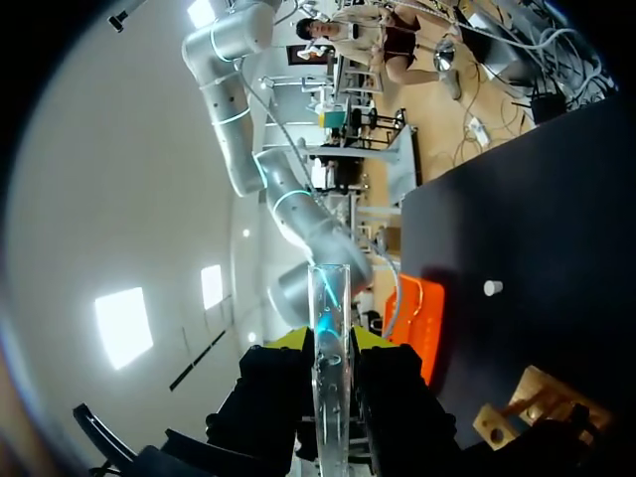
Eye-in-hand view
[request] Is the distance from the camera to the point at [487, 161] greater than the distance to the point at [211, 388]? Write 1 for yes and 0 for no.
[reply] 0
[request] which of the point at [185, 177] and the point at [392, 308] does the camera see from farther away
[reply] point at [185, 177]
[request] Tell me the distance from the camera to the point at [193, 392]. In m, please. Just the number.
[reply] 1.82
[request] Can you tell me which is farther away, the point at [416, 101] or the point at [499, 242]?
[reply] point at [416, 101]
